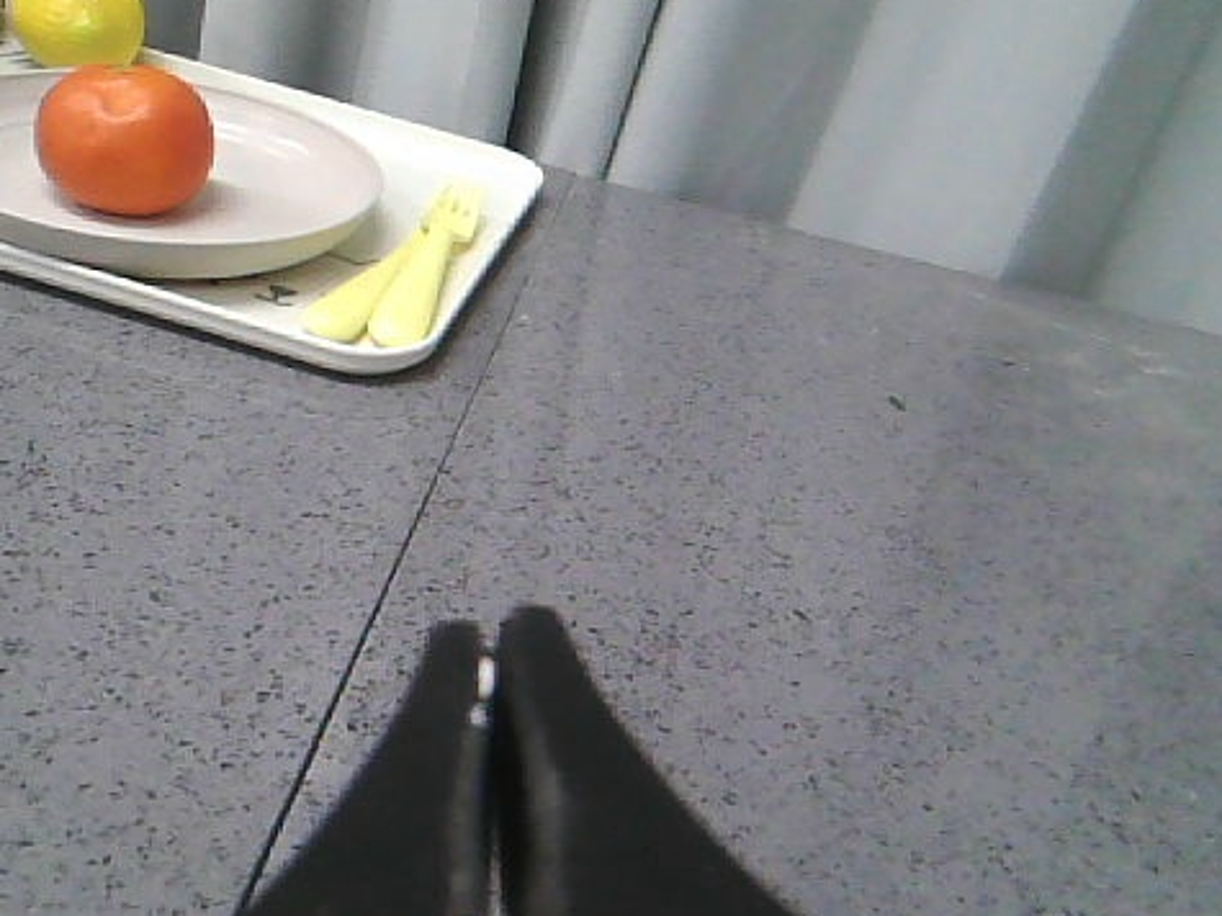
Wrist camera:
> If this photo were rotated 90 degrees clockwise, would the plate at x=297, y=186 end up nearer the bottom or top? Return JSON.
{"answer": "top"}
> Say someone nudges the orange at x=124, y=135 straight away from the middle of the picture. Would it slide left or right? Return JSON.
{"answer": "left"}
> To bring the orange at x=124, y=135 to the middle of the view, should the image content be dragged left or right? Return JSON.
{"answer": "right"}
